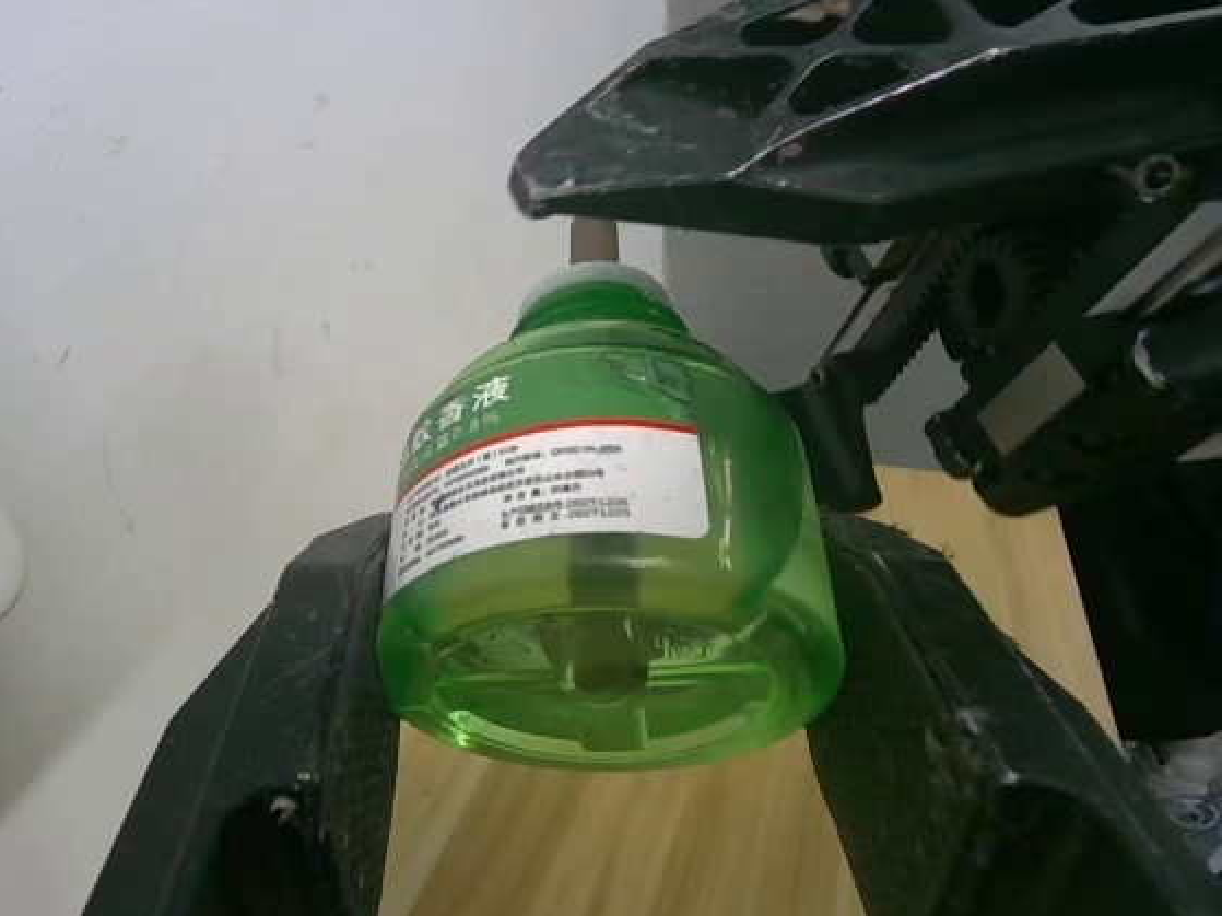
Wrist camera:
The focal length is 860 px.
Prompt: need width of the green bottle at (600, 580)
Response: 39 millimeters

Prompt: How far is the green bottle at (600, 580) from me, looking through this camera?
Response: 64 millimeters

